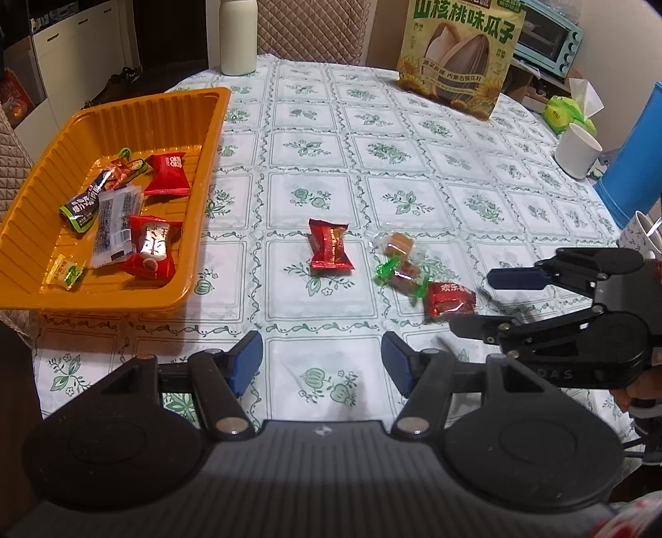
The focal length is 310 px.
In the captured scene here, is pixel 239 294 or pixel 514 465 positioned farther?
pixel 239 294

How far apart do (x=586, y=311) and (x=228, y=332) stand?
237 millimetres

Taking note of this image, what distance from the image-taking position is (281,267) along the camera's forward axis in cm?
24.5

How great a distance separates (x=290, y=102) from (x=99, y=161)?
0.282 meters

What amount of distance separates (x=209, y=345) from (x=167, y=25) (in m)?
3.130

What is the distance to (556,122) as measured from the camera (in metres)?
0.541

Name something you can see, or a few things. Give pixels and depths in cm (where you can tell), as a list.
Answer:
- red packet [329, 249]: 24.3 cm
- big sunflower-seed bag [459, 54]: 39.3 cm
- blue thermos [633, 157]
- white bottle [238, 37]: 41.2 cm
- orange tray [206, 137]
- white cup [577, 150]: 38.8 cm

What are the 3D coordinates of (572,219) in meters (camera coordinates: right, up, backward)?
(0.369, 0.063, -0.345)

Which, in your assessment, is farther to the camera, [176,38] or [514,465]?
[176,38]

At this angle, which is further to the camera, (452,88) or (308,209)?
(452,88)

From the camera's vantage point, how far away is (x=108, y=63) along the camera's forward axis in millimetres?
1741

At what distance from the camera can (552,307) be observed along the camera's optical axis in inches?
9.90

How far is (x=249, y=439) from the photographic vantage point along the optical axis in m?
0.057

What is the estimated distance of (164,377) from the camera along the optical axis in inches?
3.26

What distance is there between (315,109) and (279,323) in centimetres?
32.6

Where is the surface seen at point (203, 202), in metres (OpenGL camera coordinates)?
(-0.080, 0.040, -0.193)

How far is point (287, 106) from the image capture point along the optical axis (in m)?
0.404

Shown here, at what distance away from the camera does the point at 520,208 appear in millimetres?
335
